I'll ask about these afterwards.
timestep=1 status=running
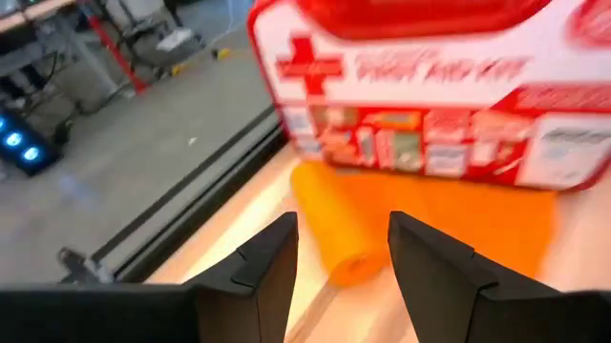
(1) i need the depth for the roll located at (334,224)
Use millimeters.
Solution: 232mm
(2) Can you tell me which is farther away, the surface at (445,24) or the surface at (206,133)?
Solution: The surface at (206,133)
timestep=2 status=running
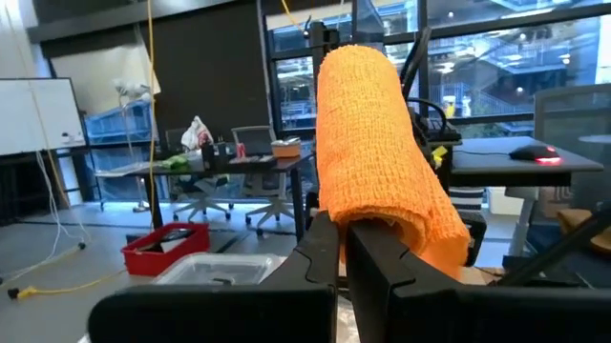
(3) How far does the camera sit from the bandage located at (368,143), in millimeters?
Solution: 107mm
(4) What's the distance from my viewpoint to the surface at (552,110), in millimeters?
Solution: 1262mm
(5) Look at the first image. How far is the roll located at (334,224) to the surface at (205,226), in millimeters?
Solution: 147mm
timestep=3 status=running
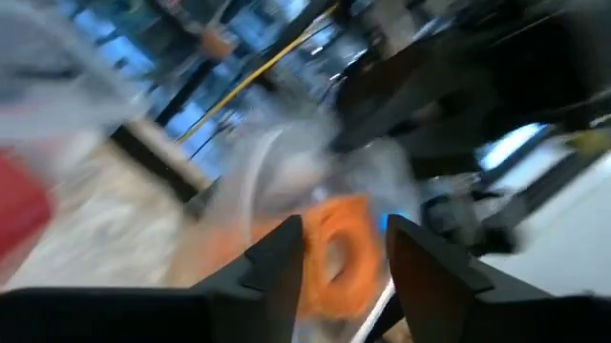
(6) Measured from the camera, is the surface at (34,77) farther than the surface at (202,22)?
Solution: Nope
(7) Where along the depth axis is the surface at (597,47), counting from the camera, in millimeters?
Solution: 129mm
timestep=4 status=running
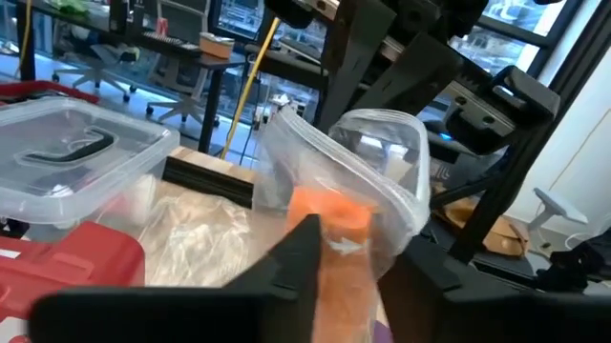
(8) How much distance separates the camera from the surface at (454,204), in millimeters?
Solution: 1324mm
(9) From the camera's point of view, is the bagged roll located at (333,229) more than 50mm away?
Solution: Yep
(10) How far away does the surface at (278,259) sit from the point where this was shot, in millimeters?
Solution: 70mm
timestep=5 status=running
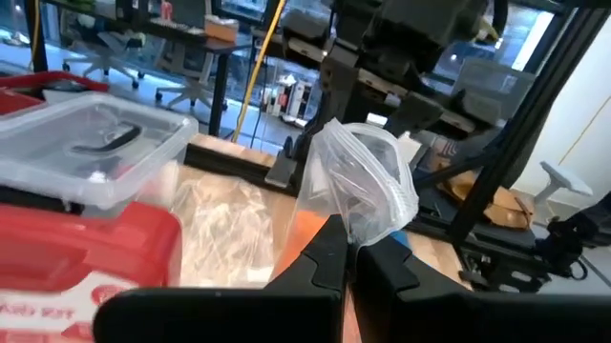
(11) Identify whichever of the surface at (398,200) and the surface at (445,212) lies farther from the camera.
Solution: The surface at (445,212)
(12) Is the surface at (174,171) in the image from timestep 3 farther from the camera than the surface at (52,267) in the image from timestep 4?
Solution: Yep
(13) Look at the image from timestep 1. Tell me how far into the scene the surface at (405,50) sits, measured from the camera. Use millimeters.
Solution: 196mm
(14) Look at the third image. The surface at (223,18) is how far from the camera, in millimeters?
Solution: 3048mm
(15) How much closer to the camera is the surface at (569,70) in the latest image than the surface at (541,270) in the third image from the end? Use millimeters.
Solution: 2036mm
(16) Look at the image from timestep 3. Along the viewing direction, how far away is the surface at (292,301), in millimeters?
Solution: 82mm
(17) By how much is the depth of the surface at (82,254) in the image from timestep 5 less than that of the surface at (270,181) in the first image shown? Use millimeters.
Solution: 102mm
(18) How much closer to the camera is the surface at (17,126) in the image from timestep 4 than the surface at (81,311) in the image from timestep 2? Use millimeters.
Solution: 1618mm
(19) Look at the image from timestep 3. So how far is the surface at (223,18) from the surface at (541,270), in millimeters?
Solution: 3692mm
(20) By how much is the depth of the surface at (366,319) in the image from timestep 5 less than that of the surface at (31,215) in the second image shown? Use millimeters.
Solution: 3846mm
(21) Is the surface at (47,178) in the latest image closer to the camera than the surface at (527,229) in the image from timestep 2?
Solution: Yep
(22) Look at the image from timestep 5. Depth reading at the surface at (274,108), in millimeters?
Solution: 3595mm
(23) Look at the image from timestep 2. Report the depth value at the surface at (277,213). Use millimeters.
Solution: 3123mm
